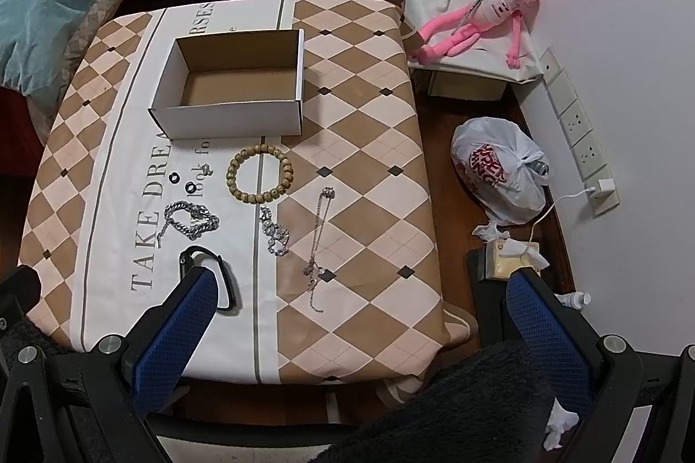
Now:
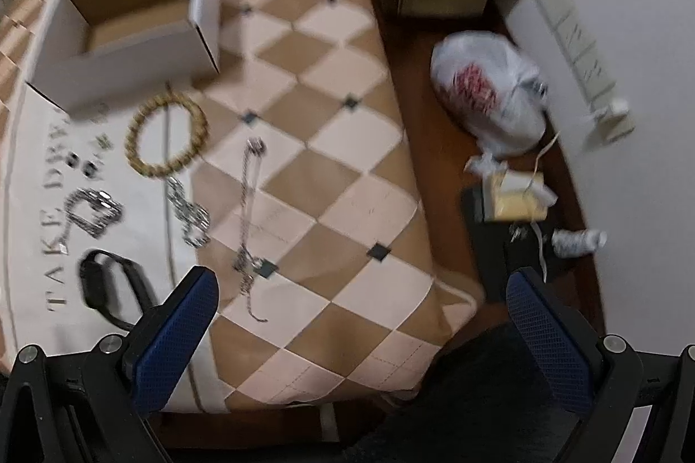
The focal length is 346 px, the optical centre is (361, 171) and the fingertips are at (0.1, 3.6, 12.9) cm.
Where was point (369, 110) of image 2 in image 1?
[407, 177]
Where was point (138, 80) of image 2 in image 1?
[241, 129]
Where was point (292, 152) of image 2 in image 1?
[353, 199]
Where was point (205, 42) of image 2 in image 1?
[300, 114]
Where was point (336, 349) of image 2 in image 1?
[369, 336]
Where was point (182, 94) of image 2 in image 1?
[275, 147]
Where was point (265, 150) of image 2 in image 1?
[334, 196]
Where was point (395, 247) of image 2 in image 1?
[417, 270]
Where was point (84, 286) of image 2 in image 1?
[175, 273]
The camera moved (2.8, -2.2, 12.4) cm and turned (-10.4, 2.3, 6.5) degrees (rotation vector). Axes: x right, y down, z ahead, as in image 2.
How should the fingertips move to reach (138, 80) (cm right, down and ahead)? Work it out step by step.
Match in image 1: (241, 129)
Lens distortion: too large to triangulate
Estimated depth: about 25.7 cm
Right of the camera: about -20.2 cm
Down from the camera: about -8.3 cm
Offset = (right, down, depth) - fingertips = (-20.2, -8.3, 25.7) - (0.1, 3.6, 12.9) = (-20.3, -11.9, 12.8) cm
Between the fingers? no
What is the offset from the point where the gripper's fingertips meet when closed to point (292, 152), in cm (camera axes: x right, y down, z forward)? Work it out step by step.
Match in image 1: (353, 199)
Lens distortion: small
Without the rotation = (353, 199) rotated by (10.4, -2.3, -6.5) degrees = (339, 138)
Disparity in x = 339 - 292 = 47 px
Pixels from centre = 339 - 361 = -22 px
Depth = (focal length * move right - pixels from centre * move ahead) / disparity = (346 * 2.8 - (-22) * 12.4) / 47 = (968.8 - (-272.8)) / 47 = 1241.6 / 47 = 26.4 cm
Right of the camera = (x - centre x) * depth / focal length = (292 - 361) * 26.4 / 346 = -5.3 cm
Down from the camera = (y - centre y) * depth / focal length = (152 - 171) * 26.4 / 346 = -1.4 cm
Offset = (right, down, depth) - fingertips = (-5.3, -1.4, 26.4) - (0.1, 3.6, 12.9) = (-5.4, -5.0, 13.5) cm
Between the fingers? no
